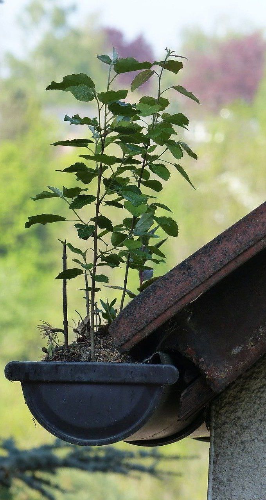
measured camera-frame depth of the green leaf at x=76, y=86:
75.0 centimeters
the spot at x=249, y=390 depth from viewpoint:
76.9 centimeters
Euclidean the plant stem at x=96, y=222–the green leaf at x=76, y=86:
13.2 centimeters
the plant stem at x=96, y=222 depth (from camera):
78.6 centimeters
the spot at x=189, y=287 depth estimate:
69.4 centimeters
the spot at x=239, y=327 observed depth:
73.3 centimeters
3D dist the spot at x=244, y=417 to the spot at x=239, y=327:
9.4 centimeters
